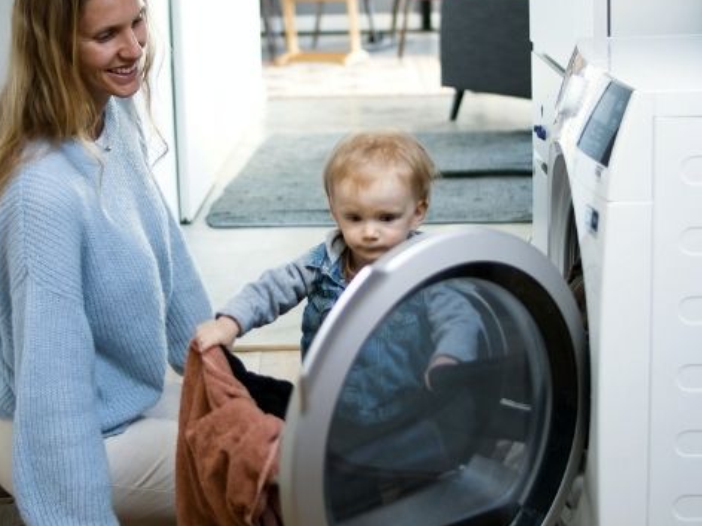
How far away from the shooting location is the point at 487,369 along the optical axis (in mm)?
1771

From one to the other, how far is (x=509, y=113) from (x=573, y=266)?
3960mm

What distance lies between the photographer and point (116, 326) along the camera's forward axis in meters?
2.14

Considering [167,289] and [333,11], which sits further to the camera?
[333,11]

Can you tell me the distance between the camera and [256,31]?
560 centimetres

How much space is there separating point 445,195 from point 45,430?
271 centimetres

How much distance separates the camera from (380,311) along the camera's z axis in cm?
154

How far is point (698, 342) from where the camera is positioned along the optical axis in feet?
5.66

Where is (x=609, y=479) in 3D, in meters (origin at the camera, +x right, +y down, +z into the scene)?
(0.30, 0.26, 1.76)

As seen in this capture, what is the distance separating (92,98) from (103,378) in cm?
41

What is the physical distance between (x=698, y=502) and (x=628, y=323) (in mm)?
253

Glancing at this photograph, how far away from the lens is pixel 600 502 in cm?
177

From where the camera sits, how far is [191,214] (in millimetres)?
4369

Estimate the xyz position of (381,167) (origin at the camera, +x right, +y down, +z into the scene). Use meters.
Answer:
(0.04, -0.13, 1.96)

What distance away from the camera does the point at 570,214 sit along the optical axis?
2182 millimetres

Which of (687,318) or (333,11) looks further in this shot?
(333,11)

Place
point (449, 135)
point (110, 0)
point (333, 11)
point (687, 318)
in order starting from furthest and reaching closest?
point (333, 11)
point (449, 135)
point (110, 0)
point (687, 318)

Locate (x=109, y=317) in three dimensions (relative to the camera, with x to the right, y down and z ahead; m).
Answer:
(-0.35, 0.08, 2.12)

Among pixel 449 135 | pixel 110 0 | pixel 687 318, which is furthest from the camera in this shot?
pixel 449 135

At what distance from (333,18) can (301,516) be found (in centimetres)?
737

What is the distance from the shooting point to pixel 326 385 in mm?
1530

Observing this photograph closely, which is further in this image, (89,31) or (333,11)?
(333,11)

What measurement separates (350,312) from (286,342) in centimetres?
177
